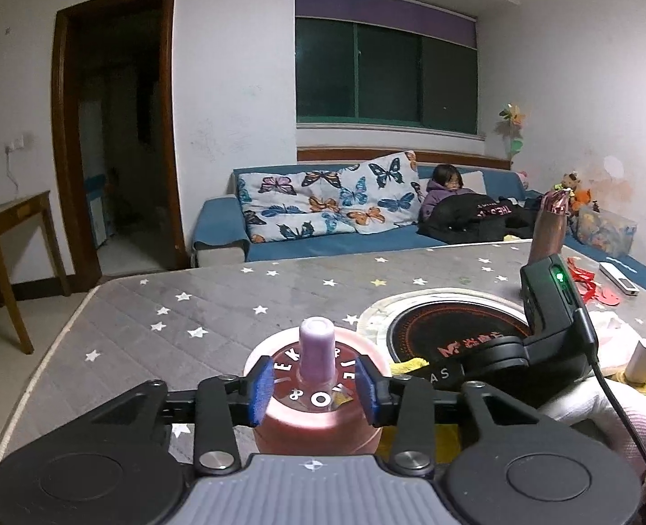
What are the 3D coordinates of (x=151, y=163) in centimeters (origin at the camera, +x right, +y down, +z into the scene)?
(-200.5, -118.9, 345.9)

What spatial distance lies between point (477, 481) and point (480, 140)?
3604 mm

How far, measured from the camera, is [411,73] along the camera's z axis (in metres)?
2.768

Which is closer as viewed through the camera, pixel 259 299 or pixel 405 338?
pixel 405 338

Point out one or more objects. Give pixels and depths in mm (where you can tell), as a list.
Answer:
- pink container (318, 421): 116 mm
- white charger (644, 358)
- wooden side table (2, 222)
- cloth (410, 364)
- lilac spout (316, 342): 141 mm
- white glove (602, 405)

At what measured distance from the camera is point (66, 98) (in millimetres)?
1588

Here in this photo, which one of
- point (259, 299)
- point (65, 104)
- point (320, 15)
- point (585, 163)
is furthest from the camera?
point (320, 15)

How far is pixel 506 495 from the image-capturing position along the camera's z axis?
1.69 inches

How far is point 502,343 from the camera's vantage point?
0.180 metres

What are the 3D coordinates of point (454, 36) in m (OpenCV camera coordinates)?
(1.359, -2.356, 2.692)

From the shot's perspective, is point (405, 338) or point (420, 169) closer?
point (405, 338)

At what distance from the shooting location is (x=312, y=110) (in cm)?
270.1

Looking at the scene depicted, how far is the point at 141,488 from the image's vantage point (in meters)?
0.044

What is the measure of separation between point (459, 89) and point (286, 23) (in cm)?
199.2

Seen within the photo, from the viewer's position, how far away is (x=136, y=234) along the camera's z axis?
128.06 inches

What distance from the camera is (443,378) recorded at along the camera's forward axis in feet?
0.620

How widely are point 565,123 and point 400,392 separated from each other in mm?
3005

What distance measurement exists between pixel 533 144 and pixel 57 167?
3766mm
